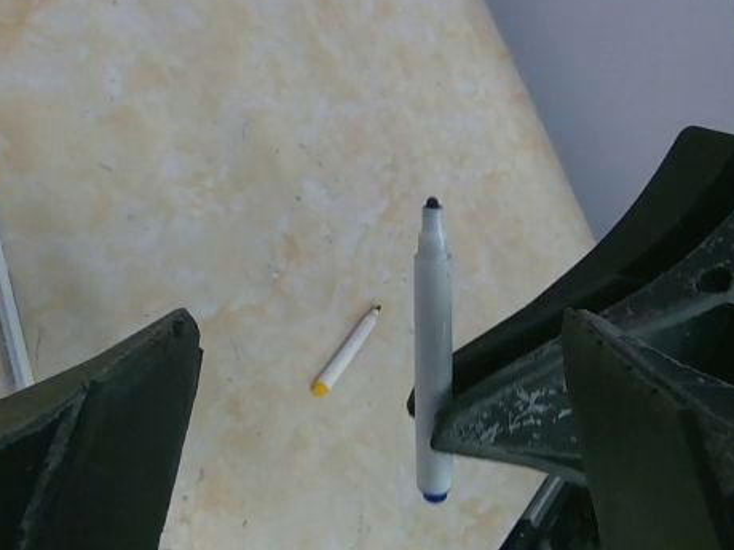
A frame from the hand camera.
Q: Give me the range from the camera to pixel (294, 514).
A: Pixel (294, 514) lies at roughly 37.0 cm from the camera.
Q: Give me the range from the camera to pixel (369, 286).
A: Pixel (369, 286) lies at roughly 45.9 cm from the camera.
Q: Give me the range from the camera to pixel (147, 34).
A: Pixel (147, 34) lies at roughly 38.4 cm from the camera.
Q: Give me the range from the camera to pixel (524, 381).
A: Pixel (524, 381) lies at roughly 15.5 cm from the camera.
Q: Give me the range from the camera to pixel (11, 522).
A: Pixel (11, 522) lies at roughly 7.5 cm from the camera.
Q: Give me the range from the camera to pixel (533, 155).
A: Pixel (533, 155) lies at roughly 68.4 cm from the camera.
